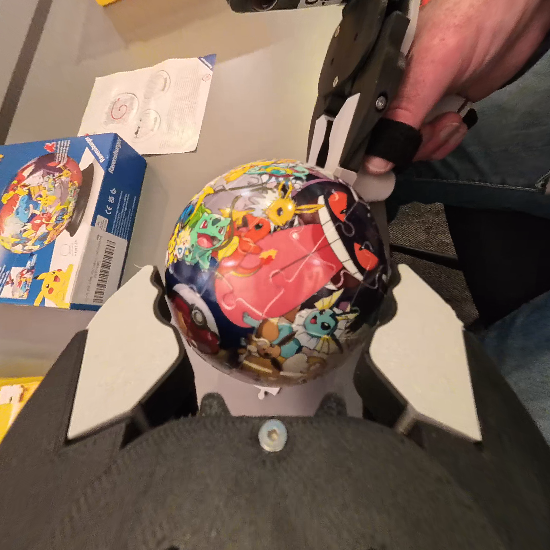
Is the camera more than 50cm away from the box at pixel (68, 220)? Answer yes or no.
No
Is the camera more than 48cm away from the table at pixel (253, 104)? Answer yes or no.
No
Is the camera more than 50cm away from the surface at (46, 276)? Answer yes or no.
No
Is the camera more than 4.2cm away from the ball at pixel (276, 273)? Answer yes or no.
Yes
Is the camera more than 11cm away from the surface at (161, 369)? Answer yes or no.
No
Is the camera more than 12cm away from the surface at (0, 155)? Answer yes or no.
Yes
